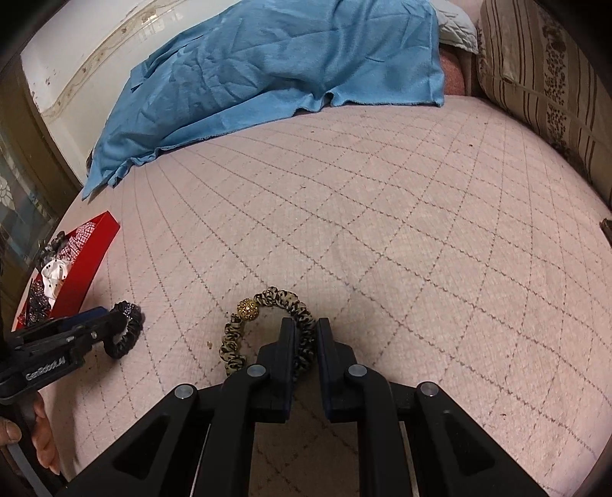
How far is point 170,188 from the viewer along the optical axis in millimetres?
298

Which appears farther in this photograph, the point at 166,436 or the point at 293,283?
the point at 293,283

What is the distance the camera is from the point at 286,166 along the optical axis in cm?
24.5

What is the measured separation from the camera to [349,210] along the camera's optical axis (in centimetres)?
17.9

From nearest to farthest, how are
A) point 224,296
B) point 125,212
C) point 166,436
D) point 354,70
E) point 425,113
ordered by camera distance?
point 166,436 → point 224,296 → point 425,113 → point 125,212 → point 354,70

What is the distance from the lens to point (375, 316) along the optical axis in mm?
123

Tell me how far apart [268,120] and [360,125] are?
0.605ft

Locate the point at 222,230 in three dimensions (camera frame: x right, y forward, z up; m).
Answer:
(-0.071, 0.202, 0.030)

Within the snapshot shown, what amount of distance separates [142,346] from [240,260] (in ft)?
0.348

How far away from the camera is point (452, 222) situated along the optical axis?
147 mm

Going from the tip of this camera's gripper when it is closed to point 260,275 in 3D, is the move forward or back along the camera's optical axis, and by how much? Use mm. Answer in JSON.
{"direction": "forward", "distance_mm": 31}

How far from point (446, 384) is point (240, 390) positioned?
95mm

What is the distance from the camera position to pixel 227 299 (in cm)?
15.4

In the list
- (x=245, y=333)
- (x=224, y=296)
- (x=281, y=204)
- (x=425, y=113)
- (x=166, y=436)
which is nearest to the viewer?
(x=166, y=436)

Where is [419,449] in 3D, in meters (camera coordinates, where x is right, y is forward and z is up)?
(0.035, 0.046, -0.055)

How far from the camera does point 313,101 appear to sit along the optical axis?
0.369m

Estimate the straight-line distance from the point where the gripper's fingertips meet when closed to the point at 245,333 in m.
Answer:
0.036

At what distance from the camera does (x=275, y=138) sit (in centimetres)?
30.4

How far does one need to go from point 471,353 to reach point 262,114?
47.9 centimetres

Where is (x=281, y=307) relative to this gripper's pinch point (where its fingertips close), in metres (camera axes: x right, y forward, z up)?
(-0.013, 0.011, 0.011)

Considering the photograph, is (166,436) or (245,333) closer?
(166,436)

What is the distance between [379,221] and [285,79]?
39.6cm

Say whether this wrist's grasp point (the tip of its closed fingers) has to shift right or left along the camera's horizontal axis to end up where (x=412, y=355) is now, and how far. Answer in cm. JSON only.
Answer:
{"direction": "right", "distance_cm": 5.5}

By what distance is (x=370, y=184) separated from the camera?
0.635ft

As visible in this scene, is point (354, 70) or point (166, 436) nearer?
point (166, 436)

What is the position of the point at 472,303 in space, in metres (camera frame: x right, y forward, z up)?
(0.099, 0.108, -0.023)

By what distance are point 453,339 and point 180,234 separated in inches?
9.71
